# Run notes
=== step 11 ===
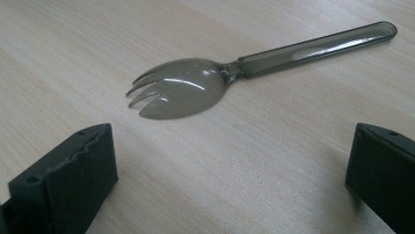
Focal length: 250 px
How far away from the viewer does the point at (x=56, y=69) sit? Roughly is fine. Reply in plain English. The depth is 124mm.
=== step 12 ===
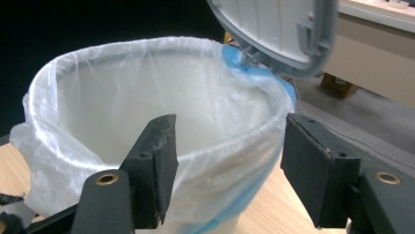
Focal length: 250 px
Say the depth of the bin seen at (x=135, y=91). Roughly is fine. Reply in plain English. That's 317mm.
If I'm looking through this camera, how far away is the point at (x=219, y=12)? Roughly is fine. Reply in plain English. It's about 289mm away.
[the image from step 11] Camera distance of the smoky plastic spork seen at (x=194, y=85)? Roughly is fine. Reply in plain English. Roughly 120mm from the viewpoint.
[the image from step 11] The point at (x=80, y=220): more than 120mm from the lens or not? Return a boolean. False
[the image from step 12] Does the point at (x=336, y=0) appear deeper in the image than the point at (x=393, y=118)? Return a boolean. False
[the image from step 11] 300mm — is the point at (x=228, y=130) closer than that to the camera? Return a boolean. True
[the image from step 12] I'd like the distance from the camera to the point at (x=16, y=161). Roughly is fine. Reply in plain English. The point at (x=16, y=161) sits about 434mm away.
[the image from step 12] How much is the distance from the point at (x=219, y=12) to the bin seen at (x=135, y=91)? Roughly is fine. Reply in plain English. 141mm or so.
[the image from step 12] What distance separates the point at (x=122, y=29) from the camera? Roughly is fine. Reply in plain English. About 1231mm.
